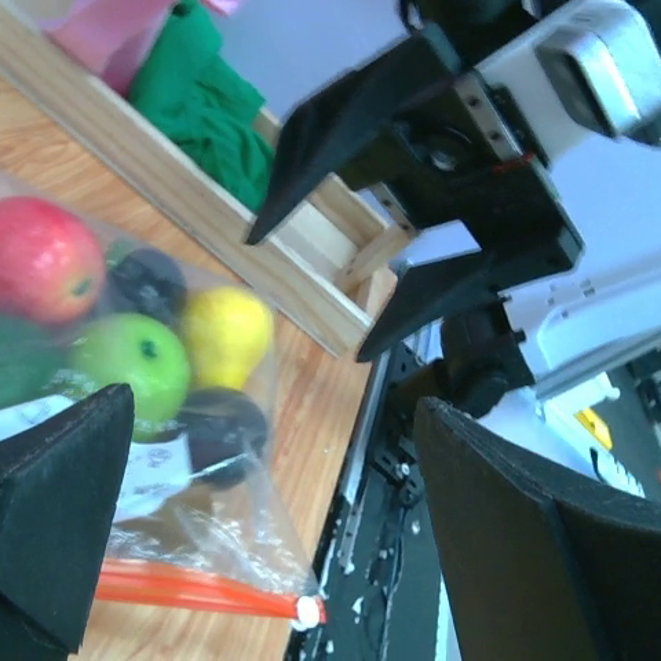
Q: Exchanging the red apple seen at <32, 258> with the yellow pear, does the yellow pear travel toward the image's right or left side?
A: left
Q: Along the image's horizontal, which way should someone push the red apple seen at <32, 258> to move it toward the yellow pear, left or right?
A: right
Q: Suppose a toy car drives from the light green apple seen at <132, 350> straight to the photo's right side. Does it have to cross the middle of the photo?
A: yes
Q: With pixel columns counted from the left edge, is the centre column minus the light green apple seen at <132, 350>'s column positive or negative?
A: positive
